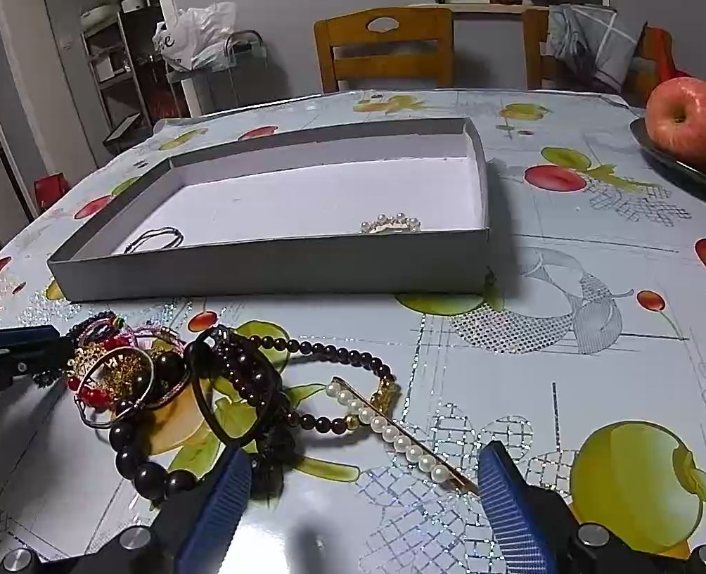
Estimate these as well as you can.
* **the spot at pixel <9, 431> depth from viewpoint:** 18.0 cm.
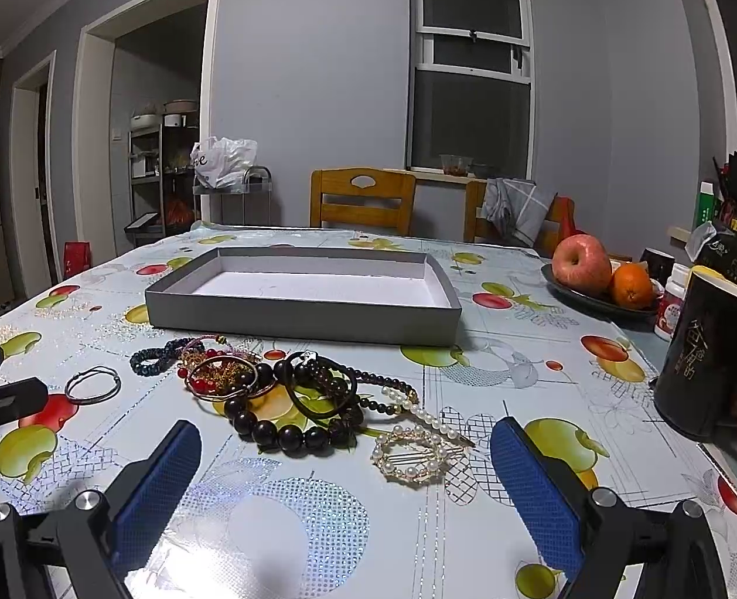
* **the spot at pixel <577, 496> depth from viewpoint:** 6.7 cm.
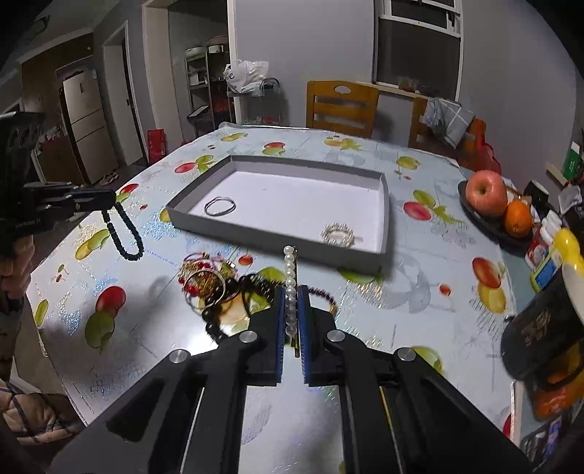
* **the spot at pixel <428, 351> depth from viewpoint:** 16.6 cm.
